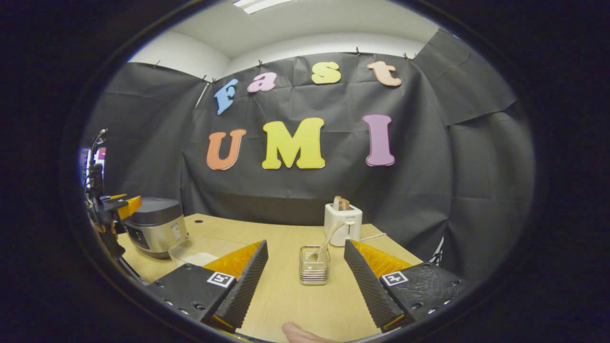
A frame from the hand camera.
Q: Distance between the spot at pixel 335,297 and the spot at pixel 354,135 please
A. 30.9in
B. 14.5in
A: A.
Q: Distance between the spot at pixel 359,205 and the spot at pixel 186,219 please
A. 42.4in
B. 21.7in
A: A.
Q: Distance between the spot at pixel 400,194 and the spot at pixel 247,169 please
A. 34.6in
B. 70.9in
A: A.
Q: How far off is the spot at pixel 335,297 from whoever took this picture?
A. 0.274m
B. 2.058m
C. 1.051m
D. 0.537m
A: A.
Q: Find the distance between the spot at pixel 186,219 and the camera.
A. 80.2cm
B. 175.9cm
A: A.
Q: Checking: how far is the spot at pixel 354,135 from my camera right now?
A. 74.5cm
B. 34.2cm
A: A.
